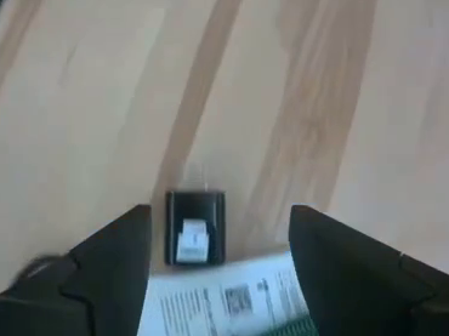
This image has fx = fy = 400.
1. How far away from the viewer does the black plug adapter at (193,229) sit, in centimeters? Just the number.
19.6
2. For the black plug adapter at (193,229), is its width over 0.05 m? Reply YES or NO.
NO.
